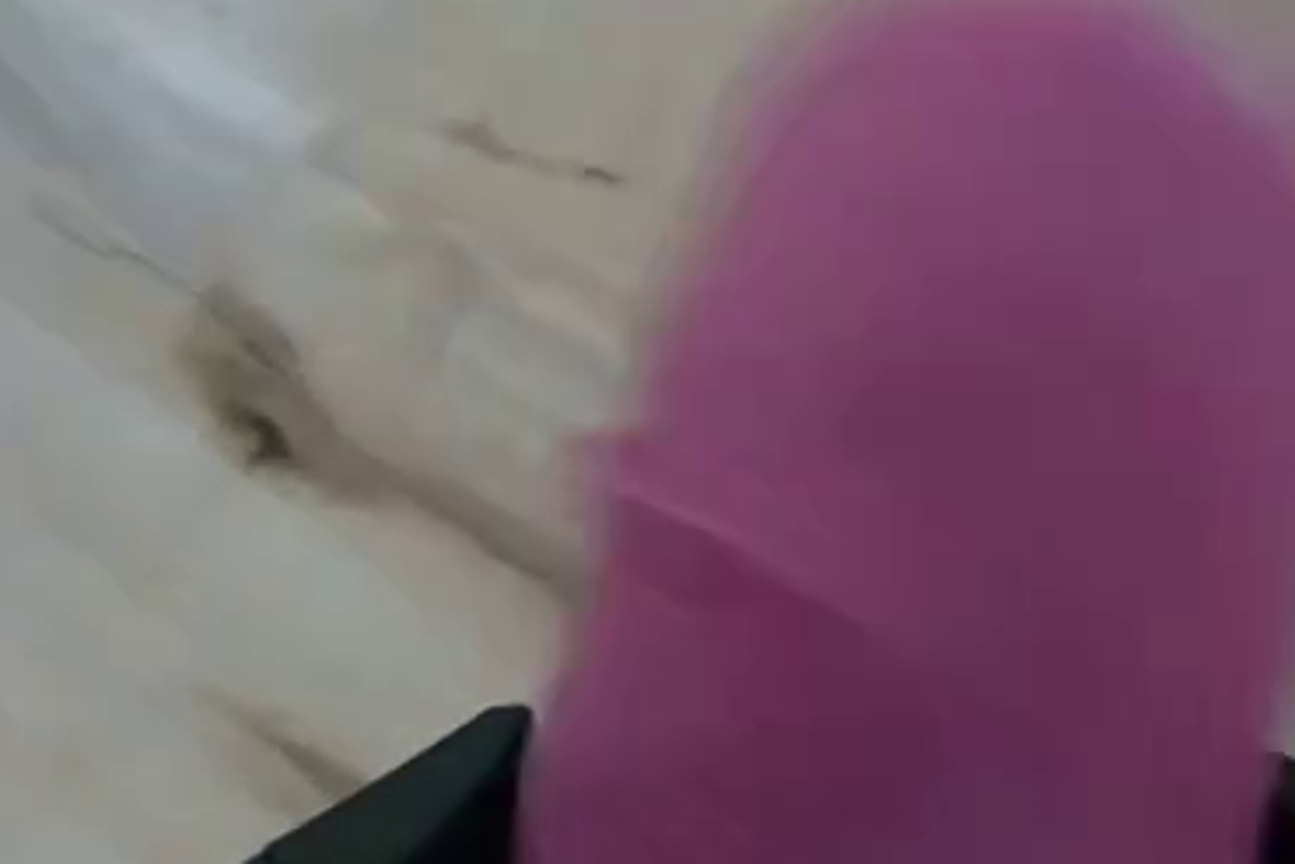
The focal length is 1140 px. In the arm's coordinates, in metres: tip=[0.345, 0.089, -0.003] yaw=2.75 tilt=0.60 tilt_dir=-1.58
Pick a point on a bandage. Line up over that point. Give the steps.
Bandage: pixel (929, 571)
Where the gripper would land: (858, 758)
Error right in the picture ≈ 0.010 m
Error up in the picture ≈ 0.014 m
Picture right, in the arm's axes = (cos(yaw), sin(yaw)) = (cos(2.75), sin(2.75)) = (-0.924, 0.382)
Picture up, in the arm's axes = (-sin(yaw), cos(yaw)) = (-0.382, -0.924)
Move = error right · picture right + error up · picture up = 0.010 · (-0.924, 0.382) + 0.014 · (-0.382, -0.924) = (-0.015, -0.009) m
Target = tip + move = (0.345, 0.089) + (-0.015, -0.009) = (0.330, 0.080) m
Length of the move = √((-0.015)² + (-0.009)²) = 0.017 m
Lined up to begin with (within 0.02 m)? 0.017 < 0.02, so yes
